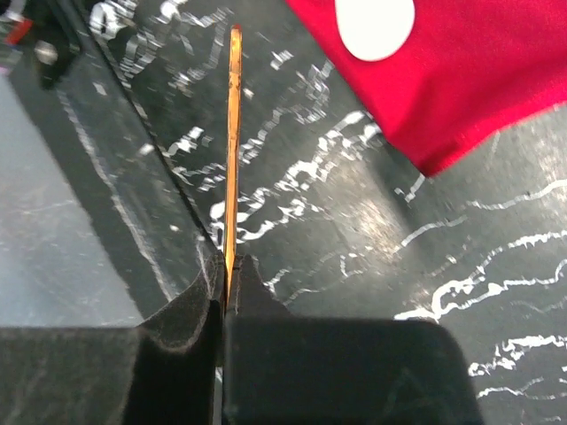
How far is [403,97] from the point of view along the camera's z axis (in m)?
0.245

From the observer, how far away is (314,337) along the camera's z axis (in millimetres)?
33

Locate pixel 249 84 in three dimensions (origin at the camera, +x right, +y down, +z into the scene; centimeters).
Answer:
(-2.7, -9.7, 29.2)

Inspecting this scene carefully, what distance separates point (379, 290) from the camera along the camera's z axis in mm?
290

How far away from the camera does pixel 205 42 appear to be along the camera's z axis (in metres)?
0.298

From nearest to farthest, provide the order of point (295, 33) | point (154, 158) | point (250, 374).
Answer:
point (250, 374), point (295, 33), point (154, 158)

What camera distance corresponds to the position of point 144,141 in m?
0.344

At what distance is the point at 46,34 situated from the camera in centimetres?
35.4

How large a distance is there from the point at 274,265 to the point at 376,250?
3.31 inches

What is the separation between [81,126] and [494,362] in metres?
0.404

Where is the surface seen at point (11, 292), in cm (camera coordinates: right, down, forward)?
(-36.2, 10.7, 47.6)

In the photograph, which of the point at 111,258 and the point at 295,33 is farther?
the point at 111,258

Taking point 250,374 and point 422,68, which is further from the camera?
point 422,68

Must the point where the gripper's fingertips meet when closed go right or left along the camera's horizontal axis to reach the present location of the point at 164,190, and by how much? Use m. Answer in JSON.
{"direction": "left", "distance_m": 0.090}

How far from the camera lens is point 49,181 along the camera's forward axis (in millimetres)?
399

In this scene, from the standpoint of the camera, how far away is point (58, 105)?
37.0cm

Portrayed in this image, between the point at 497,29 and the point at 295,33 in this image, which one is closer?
the point at 497,29

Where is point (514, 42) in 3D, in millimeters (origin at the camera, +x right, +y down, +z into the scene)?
(117, -87, 206)

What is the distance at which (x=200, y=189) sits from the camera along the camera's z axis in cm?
32.8

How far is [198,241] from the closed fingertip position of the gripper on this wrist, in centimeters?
20.5

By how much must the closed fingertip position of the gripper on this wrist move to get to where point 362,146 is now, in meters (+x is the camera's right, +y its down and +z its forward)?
(0.075, -0.065, 0.125)

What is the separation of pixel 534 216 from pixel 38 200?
46.4 centimetres

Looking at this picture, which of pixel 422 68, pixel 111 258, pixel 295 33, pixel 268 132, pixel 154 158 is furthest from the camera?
pixel 111 258

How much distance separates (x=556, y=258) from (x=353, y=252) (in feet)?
0.400

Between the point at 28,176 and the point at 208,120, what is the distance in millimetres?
251

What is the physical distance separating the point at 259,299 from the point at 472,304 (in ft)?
0.730

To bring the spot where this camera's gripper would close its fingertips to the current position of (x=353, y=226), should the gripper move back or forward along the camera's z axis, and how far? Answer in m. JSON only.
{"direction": "forward", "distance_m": 0.139}
